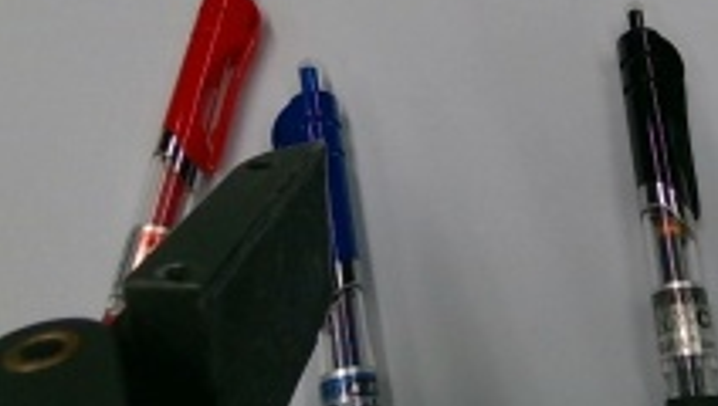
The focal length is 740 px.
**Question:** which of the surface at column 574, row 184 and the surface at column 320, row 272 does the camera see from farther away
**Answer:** The surface at column 574, row 184.

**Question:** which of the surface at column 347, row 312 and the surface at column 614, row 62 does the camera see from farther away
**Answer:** The surface at column 614, row 62.

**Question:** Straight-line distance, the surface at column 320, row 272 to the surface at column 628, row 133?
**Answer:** 106 mm.

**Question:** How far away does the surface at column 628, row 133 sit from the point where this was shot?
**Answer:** 173 mm.

